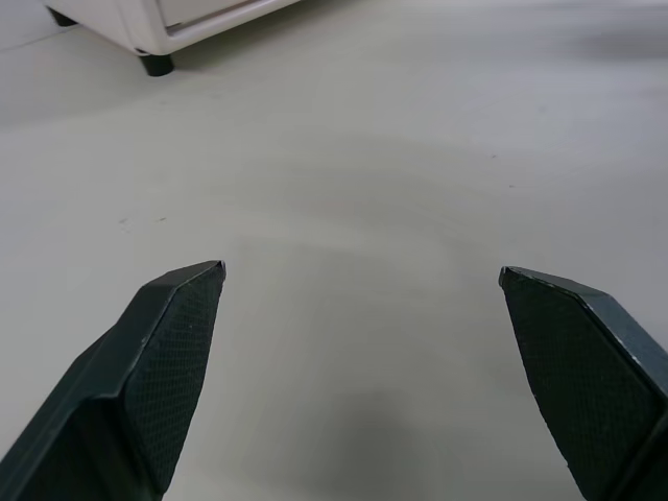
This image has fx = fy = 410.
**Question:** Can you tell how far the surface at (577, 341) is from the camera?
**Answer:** 2.8 inches

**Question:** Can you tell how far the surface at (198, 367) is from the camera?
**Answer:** 3.2 inches

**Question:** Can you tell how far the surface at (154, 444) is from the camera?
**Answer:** 2.5 inches

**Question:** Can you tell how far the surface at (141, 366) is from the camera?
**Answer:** 2.4 inches

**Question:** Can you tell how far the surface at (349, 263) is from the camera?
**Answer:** 6.1 inches

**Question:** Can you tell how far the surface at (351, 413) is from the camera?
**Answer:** 4.5 inches

